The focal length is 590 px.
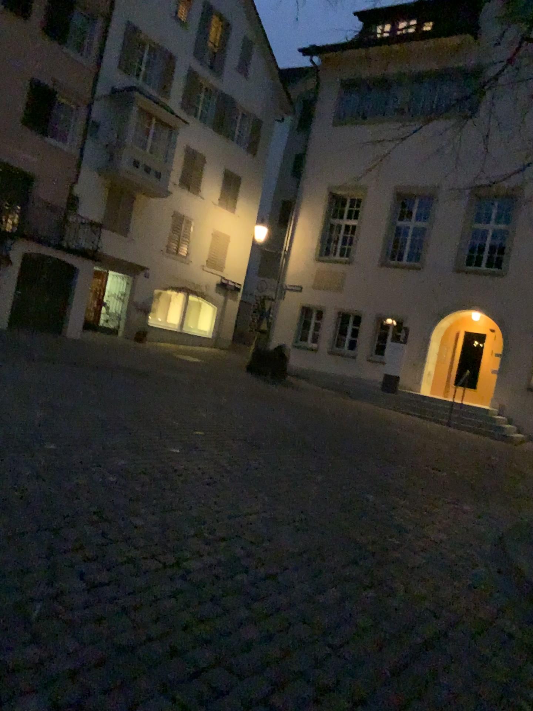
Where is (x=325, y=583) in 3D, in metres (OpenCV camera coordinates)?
(0.33, 1.29, 3.24)

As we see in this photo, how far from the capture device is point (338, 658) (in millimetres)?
2471

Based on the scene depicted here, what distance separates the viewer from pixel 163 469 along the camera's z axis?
4.92 m

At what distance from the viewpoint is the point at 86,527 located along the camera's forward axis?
3326mm

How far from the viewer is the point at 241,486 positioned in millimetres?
4953

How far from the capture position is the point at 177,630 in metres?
2.42

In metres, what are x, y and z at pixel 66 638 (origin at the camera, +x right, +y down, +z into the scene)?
(-0.74, 1.09, 2.20)

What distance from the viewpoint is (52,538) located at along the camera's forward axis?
10.2 ft

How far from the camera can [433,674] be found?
2.49 metres

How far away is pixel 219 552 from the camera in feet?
11.1

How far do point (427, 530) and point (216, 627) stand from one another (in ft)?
9.10

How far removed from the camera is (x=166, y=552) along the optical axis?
322 centimetres

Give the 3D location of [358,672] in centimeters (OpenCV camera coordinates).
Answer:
(38, 132, 239)

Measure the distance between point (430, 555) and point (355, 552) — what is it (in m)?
0.65
